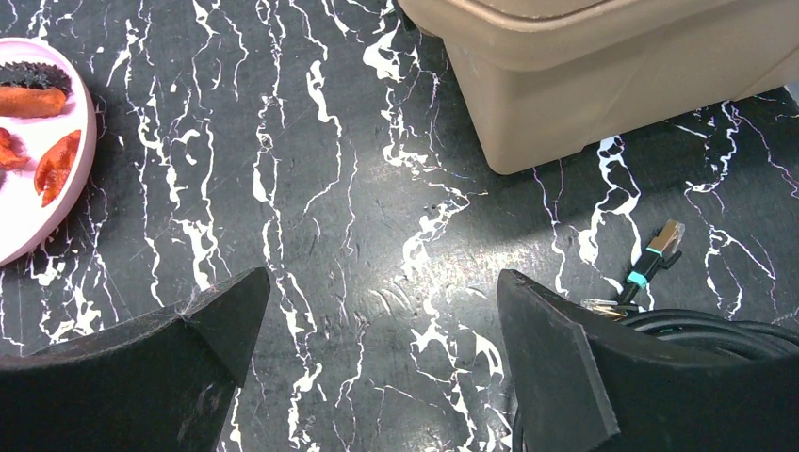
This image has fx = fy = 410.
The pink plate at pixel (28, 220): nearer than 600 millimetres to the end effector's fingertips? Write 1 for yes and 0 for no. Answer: 1
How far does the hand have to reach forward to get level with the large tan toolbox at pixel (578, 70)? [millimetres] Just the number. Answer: 60
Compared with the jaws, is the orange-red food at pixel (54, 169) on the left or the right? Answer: left
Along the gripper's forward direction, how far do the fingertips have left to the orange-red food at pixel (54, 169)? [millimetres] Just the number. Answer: 155
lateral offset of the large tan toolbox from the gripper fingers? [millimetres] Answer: 75 to the right
